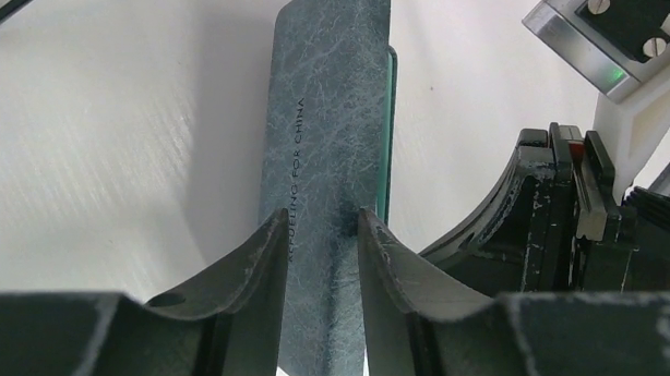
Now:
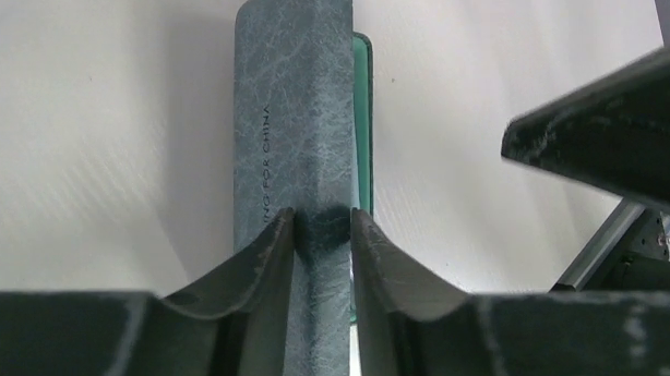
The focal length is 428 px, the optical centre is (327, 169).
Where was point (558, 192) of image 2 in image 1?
hidden
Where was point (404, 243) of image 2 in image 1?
[430, 230]
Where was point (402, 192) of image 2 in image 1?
[431, 183]
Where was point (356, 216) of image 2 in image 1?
on the gripper
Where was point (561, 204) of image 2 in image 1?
hidden
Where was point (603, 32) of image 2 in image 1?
hidden
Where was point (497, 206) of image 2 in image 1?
hidden
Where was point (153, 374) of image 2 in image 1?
on the gripper
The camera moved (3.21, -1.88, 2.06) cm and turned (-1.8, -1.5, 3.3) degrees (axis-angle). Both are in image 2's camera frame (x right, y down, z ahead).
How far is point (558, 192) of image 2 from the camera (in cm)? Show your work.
Same point in image 1: hidden, so can't triangulate
Depth by eye ≈ 37.0 cm
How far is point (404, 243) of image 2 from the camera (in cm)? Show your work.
Same point in image 1: (430, 230)
Lens distortion: small
Corrected for the turn = (430, 230) rotated by (1.8, 1.5, -3.3) degrees = (444, 210)
Shift in x = 444 − 404 = 40 px
Pixels from centre = 444 − 327 = 117 px
Depth = (focal length × move right − pixels from centre × move ahead) ÷ shift = (428 × 3.21 − 117 × 2.06) ÷ 40 = (1373.88 − 241.02) ÷ 40 = 1132.86 ÷ 40 = 28.3 cm
